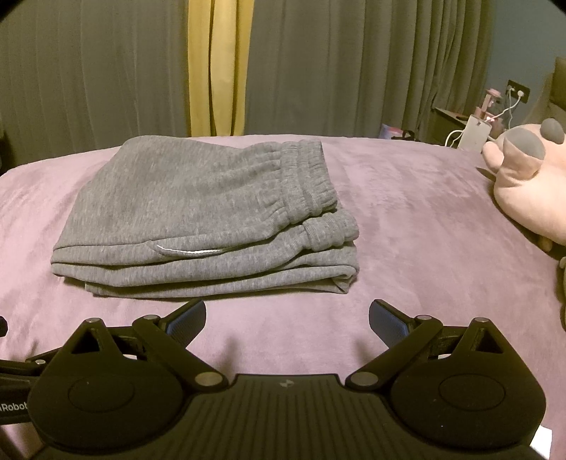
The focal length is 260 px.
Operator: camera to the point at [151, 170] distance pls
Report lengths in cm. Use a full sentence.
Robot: The distance between the camera and the point at [151, 170] comes out to 36.1 cm.
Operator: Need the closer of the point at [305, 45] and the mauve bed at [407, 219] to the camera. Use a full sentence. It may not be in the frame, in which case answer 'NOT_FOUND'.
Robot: Out of the point at [305, 45] and the mauve bed at [407, 219], closest to the camera is the mauve bed at [407, 219].
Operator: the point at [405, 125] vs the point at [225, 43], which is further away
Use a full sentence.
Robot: Seen from the camera, of the point at [405, 125] and the point at [225, 43] the further one is the point at [405, 125].
